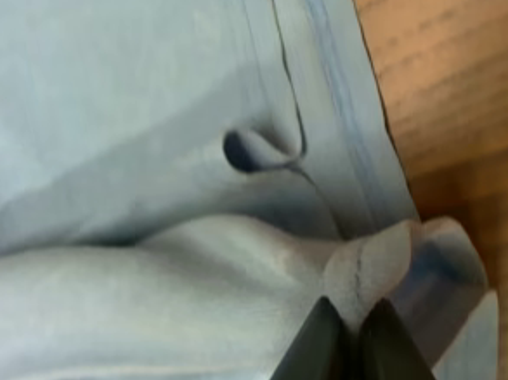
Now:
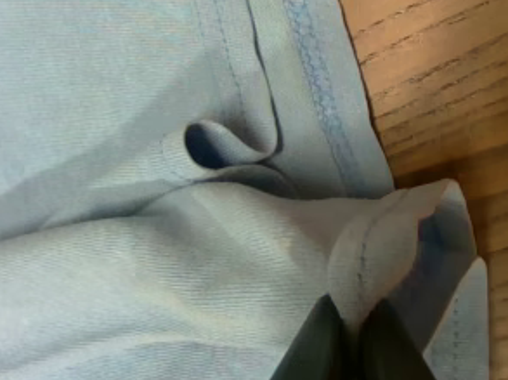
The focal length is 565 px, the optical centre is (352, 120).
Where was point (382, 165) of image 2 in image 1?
[396, 169]
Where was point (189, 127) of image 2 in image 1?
[227, 134]
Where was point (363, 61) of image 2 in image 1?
[379, 74]
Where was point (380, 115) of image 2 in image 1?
[394, 122]
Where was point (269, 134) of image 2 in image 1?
[294, 140]
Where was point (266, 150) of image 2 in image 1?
[292, 153]
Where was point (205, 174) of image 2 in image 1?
[238, 177]
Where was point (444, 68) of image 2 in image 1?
[452, 81]
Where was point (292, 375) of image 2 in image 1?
on the gripper
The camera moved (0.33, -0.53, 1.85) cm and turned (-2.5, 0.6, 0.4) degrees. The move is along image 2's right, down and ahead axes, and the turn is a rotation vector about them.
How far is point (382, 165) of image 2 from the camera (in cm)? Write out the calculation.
Same point in image 1: (396, 169)
Lens distortion: small
Corrected for the turn = (396, 169) rotated by (2.5, -0.6, -0.4) degrees = (390, 144)
Parallax in y = 144 - 165 = -21 px
Pixels from centre = 144 - 120 = 24 px
Depth = (focal length × move down - pixels from centre × move ahead) / parallax = (565 × (-0.53) - 24 × 1.85) / (-21) = (-299.45 - 44.4) / (-21) = -343.85 / (-21) = 16.4 cm
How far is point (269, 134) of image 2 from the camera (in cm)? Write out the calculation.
Same point in image 1: (294, 140)
Lens distortion: small
Corrected for the turn = (294, 140) rotated by (2.5, -0.6, -0.4) degrees = (288, 116)
Parallax in x = 288 - 269 = 19 px
Pixels from centre = 288 - 352 = -64 px
Depth = (focal length × move right - pixels from centre × move ahead) / parallax = (565 × 0.33 - (-64) × 1.85) / 19 = (186.45 - (-118.4)) / 19 = 304.85 / 19 = 16.0 cm
